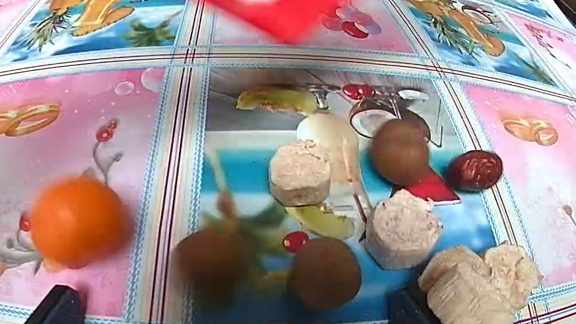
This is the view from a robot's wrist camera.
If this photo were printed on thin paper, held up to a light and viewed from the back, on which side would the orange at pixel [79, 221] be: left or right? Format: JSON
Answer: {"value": "right"}
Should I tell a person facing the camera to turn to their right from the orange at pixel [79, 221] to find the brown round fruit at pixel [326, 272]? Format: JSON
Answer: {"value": "no"}
